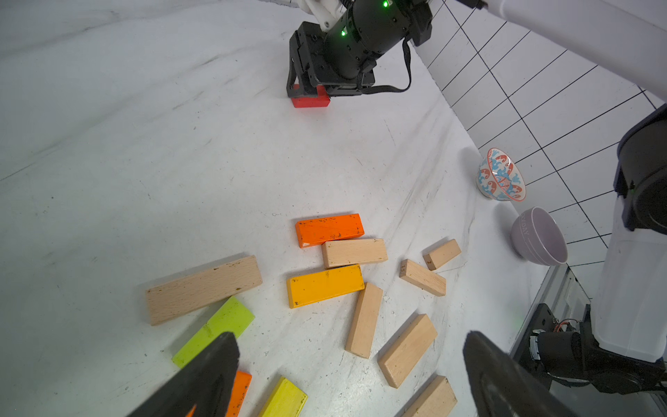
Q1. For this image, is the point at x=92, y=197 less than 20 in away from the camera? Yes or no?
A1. Yes

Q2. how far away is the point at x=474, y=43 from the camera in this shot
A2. Approximately 23.0 in

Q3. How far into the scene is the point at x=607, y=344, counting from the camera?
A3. Approximately 11.8 in

